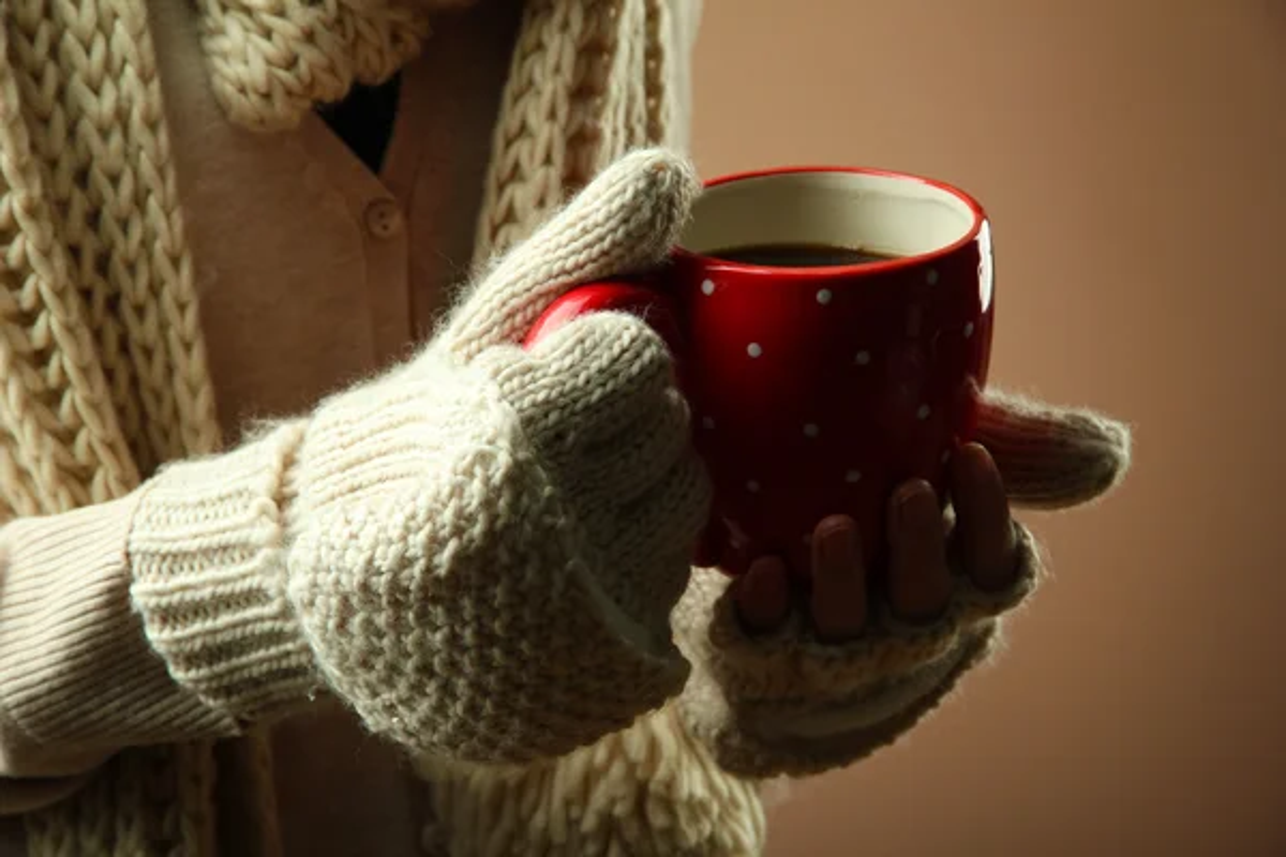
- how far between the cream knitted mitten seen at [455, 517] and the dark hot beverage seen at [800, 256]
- 0.152 m.
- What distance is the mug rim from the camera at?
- 0.561 m.
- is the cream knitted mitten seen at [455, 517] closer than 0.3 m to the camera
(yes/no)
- No.
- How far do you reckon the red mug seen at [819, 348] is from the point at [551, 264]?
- 0.077 m.
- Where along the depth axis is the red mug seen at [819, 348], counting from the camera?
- 0.565 m.
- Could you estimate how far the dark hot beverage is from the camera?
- 0.626 m.
